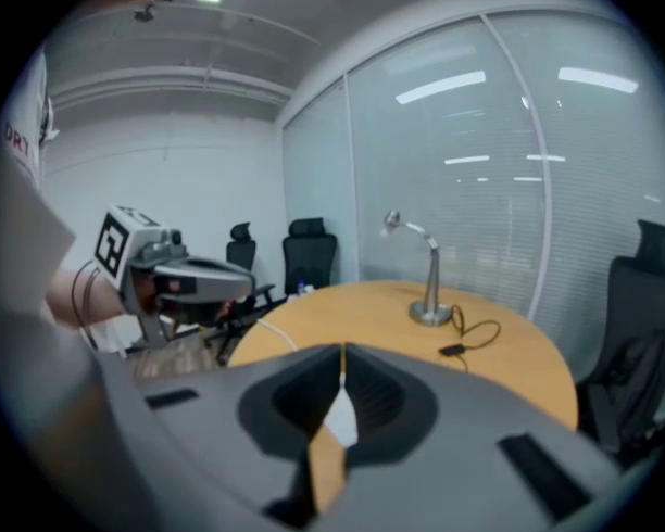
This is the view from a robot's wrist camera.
Compute the depth of point [204, 357] in camera coordinates. (Unit: m) Reply in plain English.
Its depth is about 1.213 metres.
Camera distance of the lamp at [430, 283] in m? Reply in plain English.
Estimated at 0.488 metres.
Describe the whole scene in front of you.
My gripper is in the foreground, facing a rounded wooden table with a silver desk lamp and its dark cable on it. Black office chairs stand around the table, with frosted glass panels and a white wall behind. On the left, someone's arm is next to another gripper-like device with a black-and-white marker cube on it.
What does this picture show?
It shows a wide-angle view over your gripper of an office room with a wooden table, a metal desk lamp, black chairs and a second handheld device on the left.
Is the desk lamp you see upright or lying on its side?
Upright
